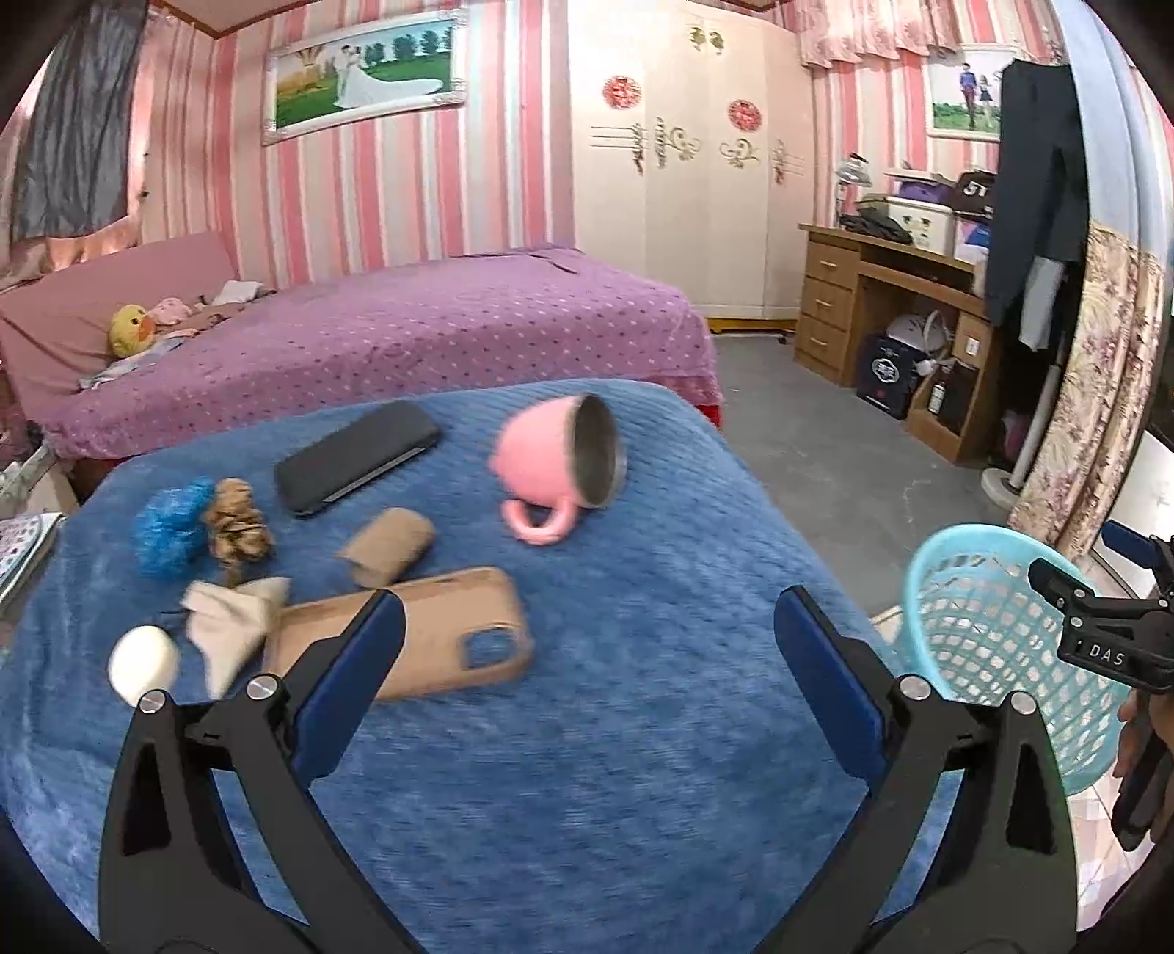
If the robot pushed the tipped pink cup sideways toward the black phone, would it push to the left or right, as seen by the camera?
Left.

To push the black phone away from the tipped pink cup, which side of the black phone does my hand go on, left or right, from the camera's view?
Right.

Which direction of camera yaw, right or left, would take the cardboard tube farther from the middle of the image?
Right.

